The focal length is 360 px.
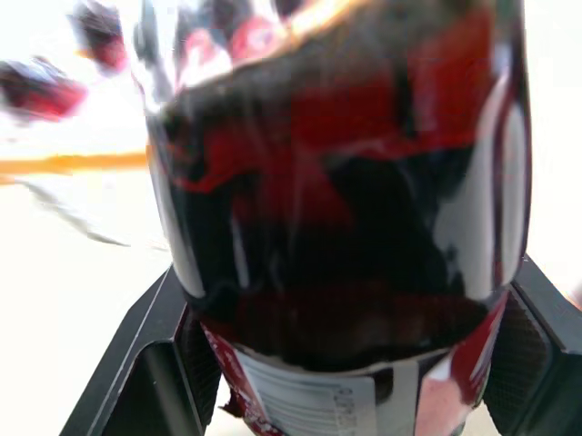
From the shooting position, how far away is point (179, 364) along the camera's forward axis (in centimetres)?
6.1

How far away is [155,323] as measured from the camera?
6.1cm

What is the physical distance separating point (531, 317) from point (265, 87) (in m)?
0.06

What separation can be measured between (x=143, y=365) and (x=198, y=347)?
0.01 metres

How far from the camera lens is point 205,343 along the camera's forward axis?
66 mm

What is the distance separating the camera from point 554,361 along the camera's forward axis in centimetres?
5.5

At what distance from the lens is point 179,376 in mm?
62

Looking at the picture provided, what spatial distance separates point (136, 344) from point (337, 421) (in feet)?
0.11

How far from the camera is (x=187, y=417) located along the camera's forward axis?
0.07 m

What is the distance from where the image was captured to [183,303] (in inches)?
2.52

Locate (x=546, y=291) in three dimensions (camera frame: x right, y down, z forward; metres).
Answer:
(0.045, 0.013, 0.063)

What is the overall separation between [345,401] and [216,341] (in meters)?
0.02

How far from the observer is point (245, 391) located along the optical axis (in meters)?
0.06

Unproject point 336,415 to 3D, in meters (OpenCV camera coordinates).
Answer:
(0.008, 0.031, 0.056)

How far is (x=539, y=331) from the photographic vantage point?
0.06 m

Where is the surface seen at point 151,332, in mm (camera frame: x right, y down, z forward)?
(-23, 19, 60)
